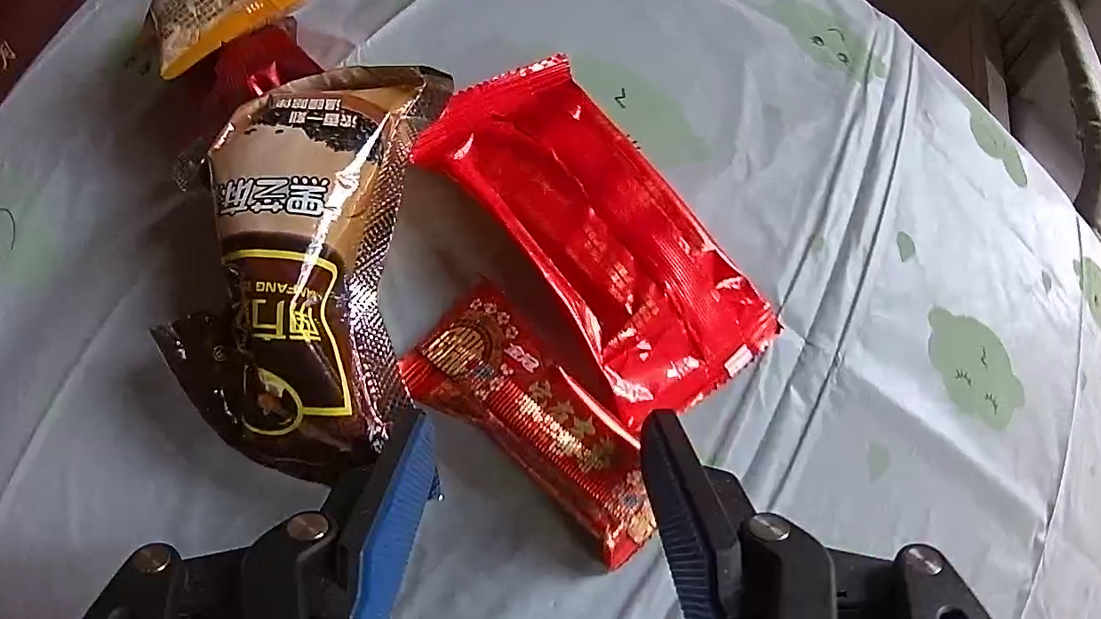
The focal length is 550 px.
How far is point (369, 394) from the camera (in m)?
0.118
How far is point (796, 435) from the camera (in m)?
0.149
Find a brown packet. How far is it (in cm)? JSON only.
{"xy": [293, 375], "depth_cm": 10.8}
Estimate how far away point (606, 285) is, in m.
0.143
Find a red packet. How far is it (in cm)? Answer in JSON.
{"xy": [664, 311], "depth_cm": 14.4}
